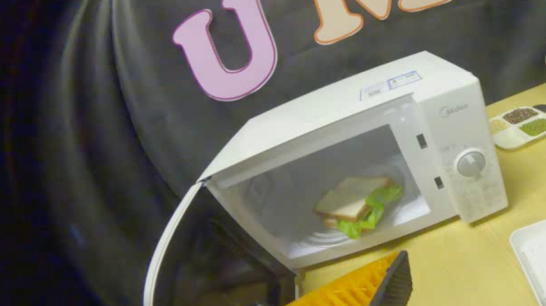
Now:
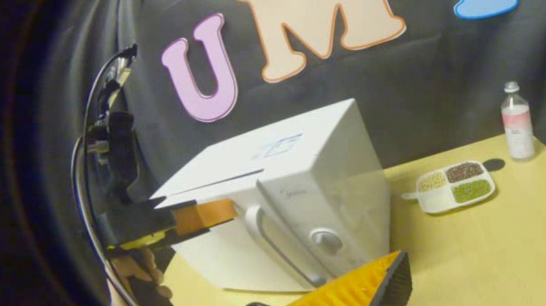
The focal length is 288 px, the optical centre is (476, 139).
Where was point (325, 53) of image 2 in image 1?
[383, 14]
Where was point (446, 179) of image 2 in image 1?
[507, 122]
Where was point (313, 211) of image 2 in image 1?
[468, 130]
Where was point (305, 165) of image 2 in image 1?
[466, 81]
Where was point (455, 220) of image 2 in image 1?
[535, 149]
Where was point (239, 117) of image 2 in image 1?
[277, 87]
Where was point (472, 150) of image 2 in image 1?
[515, 100]
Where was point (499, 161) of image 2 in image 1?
[545, 106]
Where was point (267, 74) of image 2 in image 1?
[320, 36]
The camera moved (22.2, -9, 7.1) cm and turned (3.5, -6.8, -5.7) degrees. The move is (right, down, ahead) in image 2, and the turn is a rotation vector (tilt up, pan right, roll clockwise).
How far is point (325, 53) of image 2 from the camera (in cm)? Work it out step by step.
Same point in image 1: (383, 14)
Lens distortion: too large to triangulate
Depth ≈ 55.1 cm
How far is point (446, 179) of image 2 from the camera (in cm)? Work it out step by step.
Same point in image 1: (507, 122)
Lens distortion: small
Corrected for the turn = (507, 122) rotated by (-3.5, 6.8, 5.7) degrees = (543, 144)
Shift in x = 543 - 446 = 97 px
Pixels from centre = 543 - 476 = 67 px
Depth = (focal length × move right - pixels from centre × move ahead) / shift = (288 × 22.2 - 67 × 7.1) / 97 = (6393.6 - 475.7) / 97 = 5917.9 / 97 = 61.0 cm
